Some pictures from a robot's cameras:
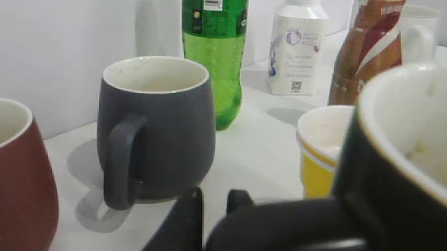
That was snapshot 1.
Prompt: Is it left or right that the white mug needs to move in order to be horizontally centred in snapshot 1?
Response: left

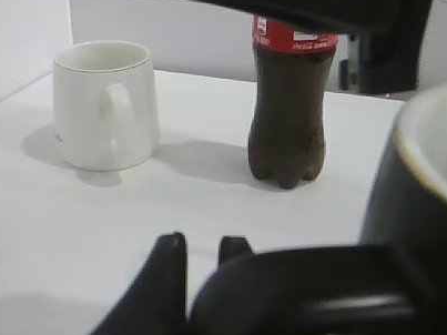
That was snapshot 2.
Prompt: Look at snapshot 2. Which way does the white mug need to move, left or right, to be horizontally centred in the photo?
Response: right

